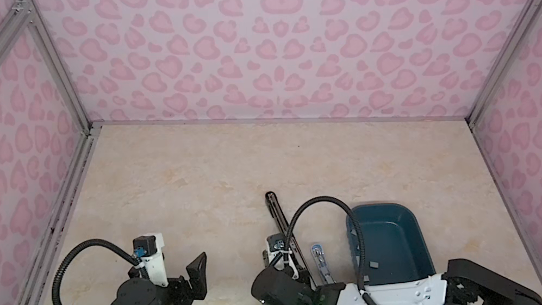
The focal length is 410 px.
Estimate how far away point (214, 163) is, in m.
1.14
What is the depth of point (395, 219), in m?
0.96
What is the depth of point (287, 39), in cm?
106.3
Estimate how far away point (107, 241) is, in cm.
63.0
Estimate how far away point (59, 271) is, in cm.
55.0
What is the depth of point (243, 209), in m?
1.05
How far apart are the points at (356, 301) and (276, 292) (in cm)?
12.3
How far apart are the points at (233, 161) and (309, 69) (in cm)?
33.1
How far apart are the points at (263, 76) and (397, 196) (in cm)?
48.9
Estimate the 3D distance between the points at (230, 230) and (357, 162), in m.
0.41
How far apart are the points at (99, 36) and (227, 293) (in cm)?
71.6
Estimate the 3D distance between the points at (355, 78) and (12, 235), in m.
0.96
